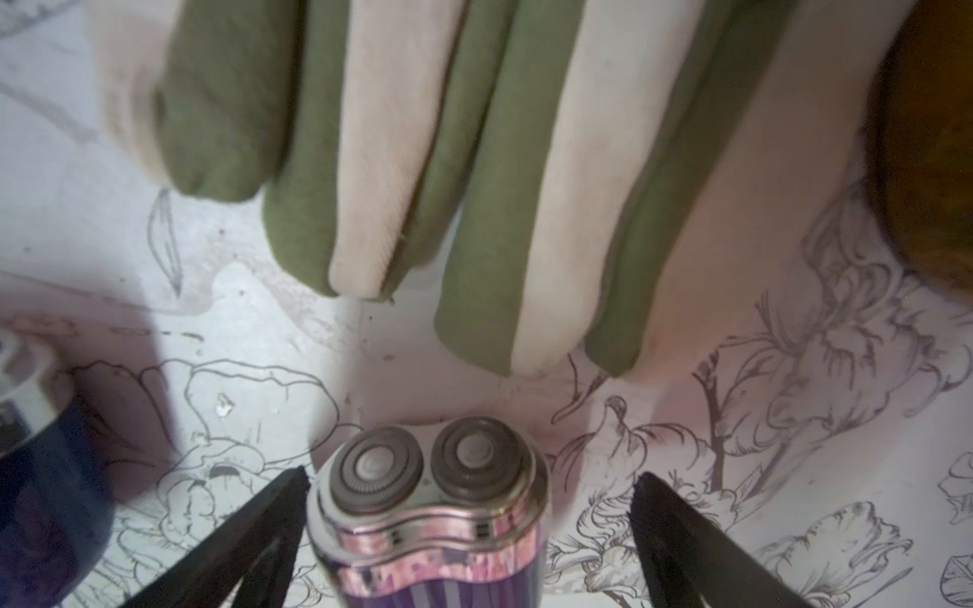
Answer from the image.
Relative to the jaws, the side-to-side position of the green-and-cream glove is 0.7 inches to the left.
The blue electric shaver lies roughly 1.2 inches from the fingertips.
